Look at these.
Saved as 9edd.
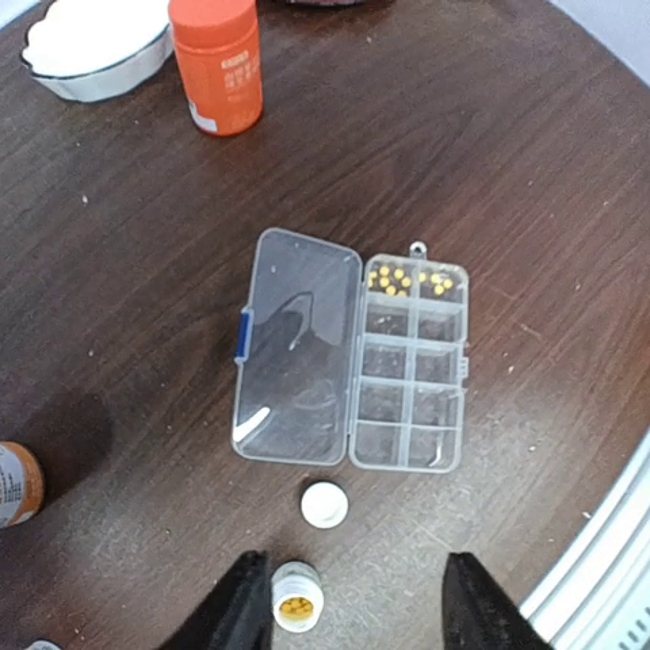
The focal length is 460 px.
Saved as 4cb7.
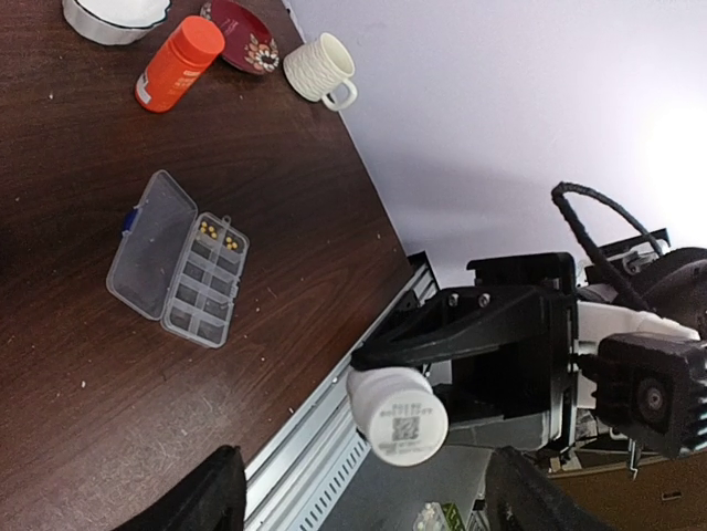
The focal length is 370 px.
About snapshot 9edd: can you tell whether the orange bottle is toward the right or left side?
Left
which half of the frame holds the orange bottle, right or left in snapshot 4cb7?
Left
